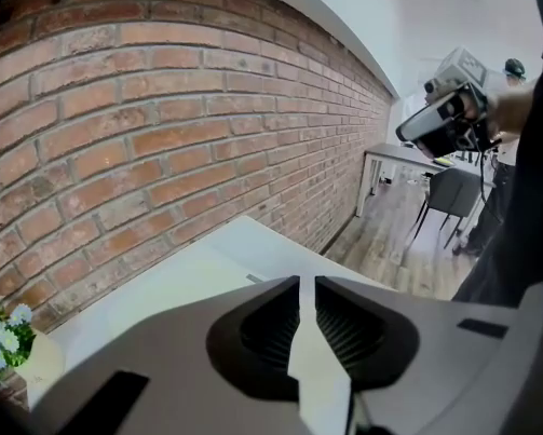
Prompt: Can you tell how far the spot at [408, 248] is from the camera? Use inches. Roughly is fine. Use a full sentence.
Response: The depth at the spot at [408, 248] is 47 inches.

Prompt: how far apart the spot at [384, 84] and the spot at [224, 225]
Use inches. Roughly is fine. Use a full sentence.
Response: The Euclidean distance from the spot at [384, 84] to the spot at [224, 225] measures 74 inches.

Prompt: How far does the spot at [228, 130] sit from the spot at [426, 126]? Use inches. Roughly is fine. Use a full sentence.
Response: Measured in 3D, the distance from the spot at [426, 126] to the spot at [228, 130] is 17 inches.

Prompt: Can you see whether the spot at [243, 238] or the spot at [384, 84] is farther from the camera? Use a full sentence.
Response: From the camera's viewpoint, the farther of the spot at [243, 238] and the spot at [384, 84] is the spot at [384, 84].

